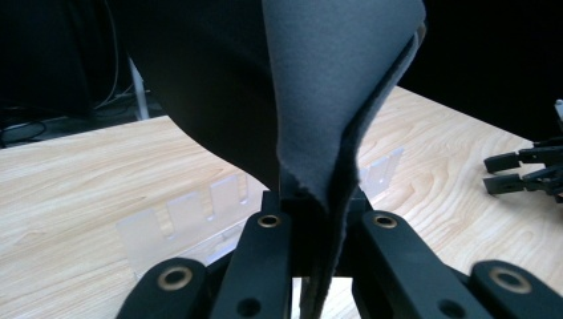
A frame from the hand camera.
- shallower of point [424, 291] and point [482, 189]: point [424, 291]
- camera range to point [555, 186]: 41.3 cm
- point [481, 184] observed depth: 50.7 cm
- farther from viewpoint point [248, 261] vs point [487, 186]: point [487, 186]
